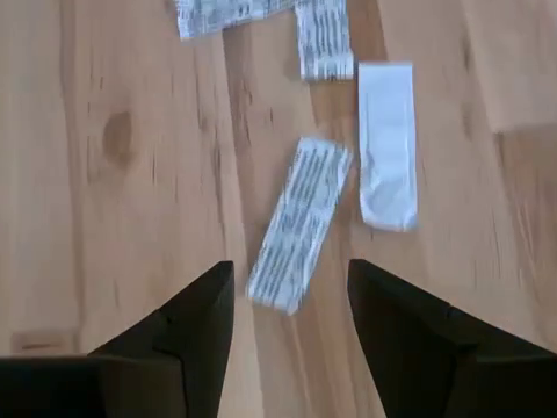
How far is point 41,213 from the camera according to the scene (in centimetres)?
20.4

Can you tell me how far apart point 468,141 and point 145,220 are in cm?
17.3

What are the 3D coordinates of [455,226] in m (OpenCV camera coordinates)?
(0.088, 0.009, 0.190)

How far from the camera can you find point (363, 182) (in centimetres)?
19.4

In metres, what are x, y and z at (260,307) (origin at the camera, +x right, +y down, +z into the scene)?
(-0.009, 0.050, 0.190)

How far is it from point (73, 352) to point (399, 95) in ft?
0.717

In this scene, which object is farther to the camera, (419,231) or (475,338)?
(419,231)

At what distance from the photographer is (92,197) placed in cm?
20.3

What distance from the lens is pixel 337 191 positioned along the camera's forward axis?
19.5cm

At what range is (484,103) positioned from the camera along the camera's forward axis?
19.8 centimetres

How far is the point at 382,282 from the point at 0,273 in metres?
0.211

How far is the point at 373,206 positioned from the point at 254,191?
2.40 inches

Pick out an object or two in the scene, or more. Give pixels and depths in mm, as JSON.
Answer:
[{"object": "sachet", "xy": [299, 223], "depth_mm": 193}]

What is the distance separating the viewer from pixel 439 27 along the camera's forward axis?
0.674 ft

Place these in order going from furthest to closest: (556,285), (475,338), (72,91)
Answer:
(72,91), (556,285), (475,338)

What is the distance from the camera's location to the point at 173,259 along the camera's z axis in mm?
196

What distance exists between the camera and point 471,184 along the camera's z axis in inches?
7.59
